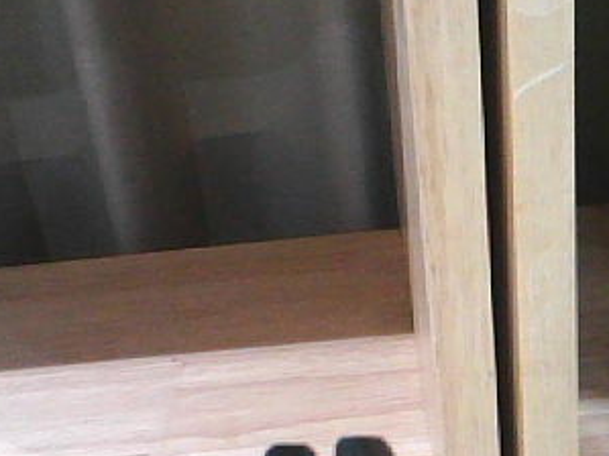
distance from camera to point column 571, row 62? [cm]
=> Point column 571, row 62 sits about 25.6 cm away.
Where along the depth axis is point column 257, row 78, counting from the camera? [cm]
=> Approximately 65.6 cm.
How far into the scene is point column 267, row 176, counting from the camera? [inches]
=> Approximately 26.8 in.
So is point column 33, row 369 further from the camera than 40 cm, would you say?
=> yep
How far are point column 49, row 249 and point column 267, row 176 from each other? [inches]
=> It's about 6.1 in.
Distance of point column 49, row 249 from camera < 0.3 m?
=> nope
